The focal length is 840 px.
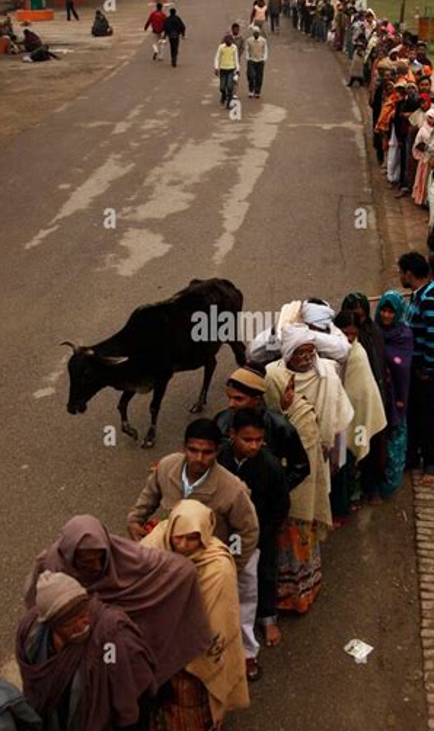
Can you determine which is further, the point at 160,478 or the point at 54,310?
the point at 54,310

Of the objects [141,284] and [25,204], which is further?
[25,204]

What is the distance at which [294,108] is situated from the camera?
60.3ft

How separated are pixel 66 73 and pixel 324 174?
11.9 meters

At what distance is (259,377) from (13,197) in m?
9.28

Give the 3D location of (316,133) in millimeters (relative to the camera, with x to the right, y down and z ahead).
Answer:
(1937, -4508, 16343)

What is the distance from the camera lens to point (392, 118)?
41.6 feet

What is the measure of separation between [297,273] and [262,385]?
18.0ft

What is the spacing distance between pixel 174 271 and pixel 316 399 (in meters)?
5.34

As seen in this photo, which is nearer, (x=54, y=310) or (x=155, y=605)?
(x=155, y=605)

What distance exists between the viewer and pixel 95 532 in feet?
10.8

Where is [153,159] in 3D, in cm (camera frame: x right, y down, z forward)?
(-109, -356, 1463)

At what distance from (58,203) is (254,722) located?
9551mm

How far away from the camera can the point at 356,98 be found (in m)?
19.6

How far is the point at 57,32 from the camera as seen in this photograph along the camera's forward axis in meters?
31.1

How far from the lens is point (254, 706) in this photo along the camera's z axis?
4.26 meters

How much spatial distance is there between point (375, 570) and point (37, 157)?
38.0 ft

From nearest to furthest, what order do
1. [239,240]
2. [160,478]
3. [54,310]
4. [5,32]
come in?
[160,478] → [54,310] → [239,240] → [5,32]

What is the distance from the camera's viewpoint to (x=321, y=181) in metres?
13.4

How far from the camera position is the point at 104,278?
31.5 feet

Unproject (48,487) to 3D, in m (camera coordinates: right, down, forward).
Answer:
(-1.21, 0.87, 6.08)

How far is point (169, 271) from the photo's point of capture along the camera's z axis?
9.74 metres

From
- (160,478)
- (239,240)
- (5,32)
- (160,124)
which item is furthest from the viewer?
(5,32)
